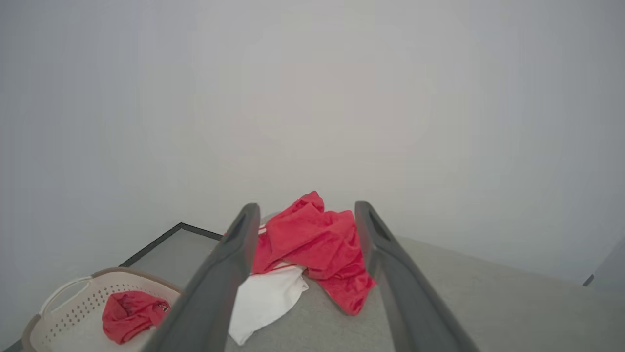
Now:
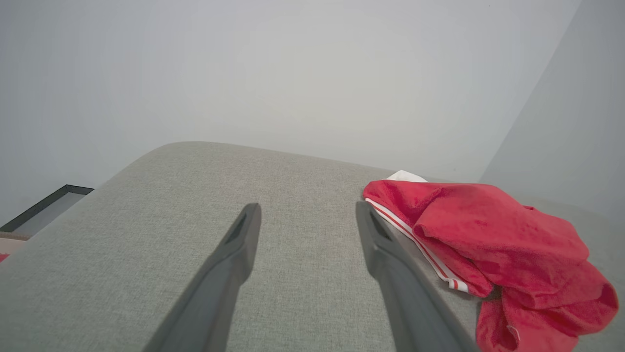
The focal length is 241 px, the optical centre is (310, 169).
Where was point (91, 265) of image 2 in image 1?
out of view
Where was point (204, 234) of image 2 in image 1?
[320, 340]
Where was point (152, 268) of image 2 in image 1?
out of view
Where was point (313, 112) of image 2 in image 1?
[406, 190]
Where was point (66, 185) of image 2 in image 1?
[180, 222]
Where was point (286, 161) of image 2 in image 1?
hidden
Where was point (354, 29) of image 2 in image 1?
[459, 118]
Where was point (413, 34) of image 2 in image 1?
[526, 125]
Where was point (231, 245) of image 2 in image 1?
on the gripper
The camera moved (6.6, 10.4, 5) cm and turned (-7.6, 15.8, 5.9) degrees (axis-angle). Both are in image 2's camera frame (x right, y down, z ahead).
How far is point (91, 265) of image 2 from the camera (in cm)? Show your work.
In image 1: out of view, so can't triangulate
Estimated depth ≈ 22.4 cm
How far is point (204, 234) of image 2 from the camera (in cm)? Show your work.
In image 1: (320, 340)
Lens distortion: small
With the camera's turn undone = (320, 340) rotated by (7.6, -15.8, -5.9) degrees = (270, 300)
Parallax in x = 270 − 204 = 66 px
Pixels from centre = 270 − 310 = -40 px
Depth = (focal length × move right − pixels from centre × move ahead) / parallax = (241 × 6.6 − (-40) × 5) / 66 = (1590.6 − (-200)) / 66 = 1790.6 / 66 = 27.1 cm
